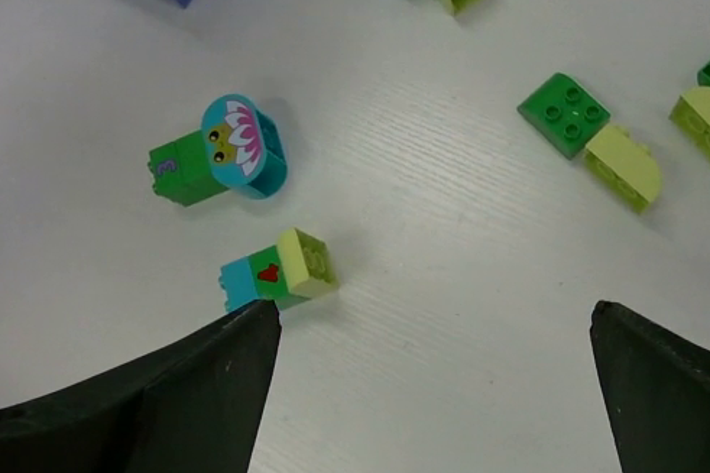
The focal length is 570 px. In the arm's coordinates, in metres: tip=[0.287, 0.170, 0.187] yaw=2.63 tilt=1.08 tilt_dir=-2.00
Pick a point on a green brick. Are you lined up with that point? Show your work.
Green brick: pixel (560, 109)
Spot straight below the gripper: (492, 339)
Gap right in the image ≈ 0.044 m
Gap up in the image ≈ 0.130 m
Image right, in the arm's axes = (cos(yaw), sin(yaw)) = (cos(2.63), sin(2.63)) = (-0.872, 0.490)
Image up, in the arm's axes = (-sin(yaw), cos(yaw)) = (-0.490, -0.872)
Move = gap right × image right + gap up × image up = 0.044 × (-0.872, 0.490) + 0.130 × (-0.490, -0.872) = (-0.102, -0.092) m
Goal = tip + move = (0.287, 0.170) + (-0.102, -0.092) = (0.185, 0.078) m
Length of the move = √((-0.102)² + (-0.092)²) = 0.137 m
Lined up (within 0.02 m)? 0.137 ≥ 0.02, so no
